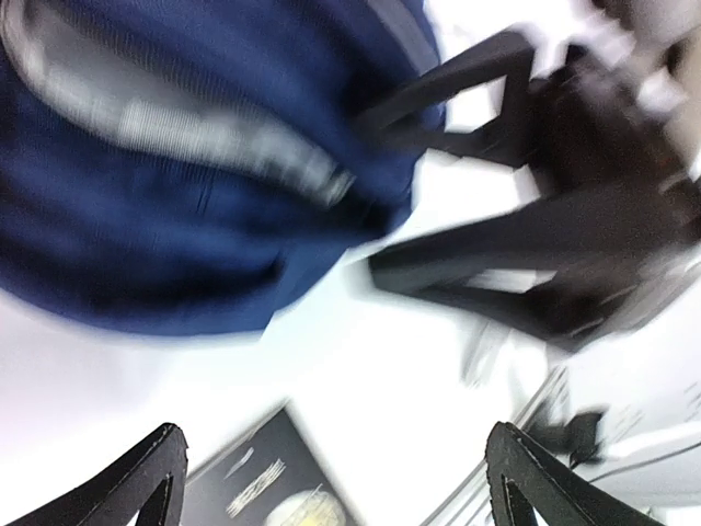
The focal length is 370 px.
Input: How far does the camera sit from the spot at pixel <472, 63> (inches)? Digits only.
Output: 4.5
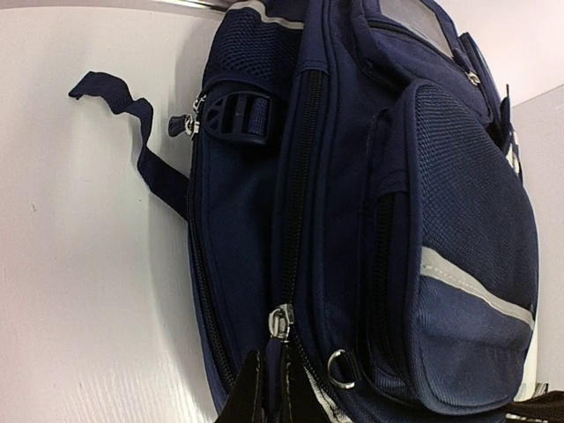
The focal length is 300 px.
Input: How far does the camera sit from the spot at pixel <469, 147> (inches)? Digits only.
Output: 5.0
